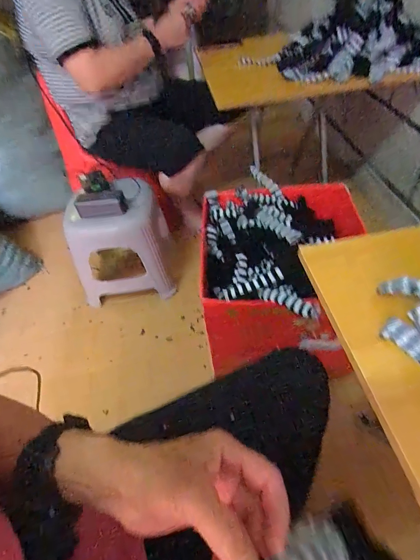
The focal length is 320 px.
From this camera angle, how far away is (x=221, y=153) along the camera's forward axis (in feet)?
3.963

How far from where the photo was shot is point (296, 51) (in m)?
1.062

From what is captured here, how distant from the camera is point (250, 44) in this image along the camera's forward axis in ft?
4.448

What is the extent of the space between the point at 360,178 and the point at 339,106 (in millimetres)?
280

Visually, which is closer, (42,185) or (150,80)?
(150,80)

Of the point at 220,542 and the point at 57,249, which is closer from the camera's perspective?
the point at 220,542

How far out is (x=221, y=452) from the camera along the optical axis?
22.6 cm

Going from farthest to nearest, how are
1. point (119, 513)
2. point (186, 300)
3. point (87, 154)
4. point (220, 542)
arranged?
1. point (87, 154)
2. point (186, 300)
3. point (119, 513)
4. point (220, 542)

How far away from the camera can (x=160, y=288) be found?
3.350ft

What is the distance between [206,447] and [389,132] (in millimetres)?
1284

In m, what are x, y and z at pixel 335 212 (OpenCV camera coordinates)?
(0.334, -0.180, 0.843)

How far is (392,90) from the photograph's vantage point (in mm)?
1049

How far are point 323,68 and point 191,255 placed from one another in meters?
0.692

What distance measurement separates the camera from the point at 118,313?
104.8 centimetres

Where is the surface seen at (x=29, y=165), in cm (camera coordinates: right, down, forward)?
(-81.7, -51.7, 142.8)

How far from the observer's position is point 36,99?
1182 mm

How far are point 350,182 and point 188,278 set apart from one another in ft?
2.608

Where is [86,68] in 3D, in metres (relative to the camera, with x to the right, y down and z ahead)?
(-0.361, -0.620, 0.924)

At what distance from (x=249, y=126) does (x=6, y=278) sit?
104.2 centimetres

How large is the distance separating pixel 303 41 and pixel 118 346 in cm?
119.5

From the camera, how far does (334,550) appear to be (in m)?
0.232

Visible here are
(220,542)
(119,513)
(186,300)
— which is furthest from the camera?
(186,300)
